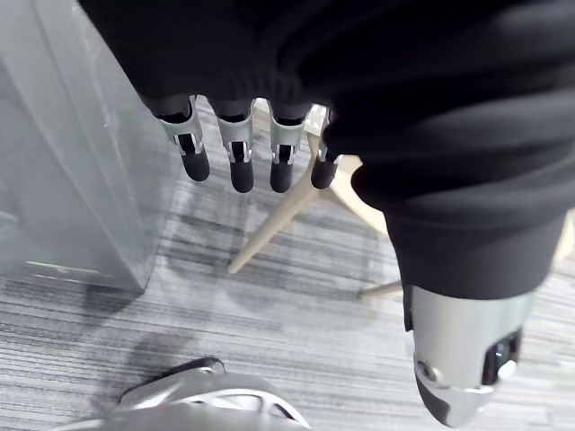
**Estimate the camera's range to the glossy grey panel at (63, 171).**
Approximately 18.5 cm.

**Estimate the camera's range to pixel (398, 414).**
Approximately 63.9 cm.

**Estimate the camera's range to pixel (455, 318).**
Approximately 7.5 cm.

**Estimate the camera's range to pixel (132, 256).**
Approximately 40.4 cm.

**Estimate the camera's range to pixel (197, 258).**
Approximately 60.7 cm.

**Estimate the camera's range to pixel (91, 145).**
Approximately 21.2 cm.

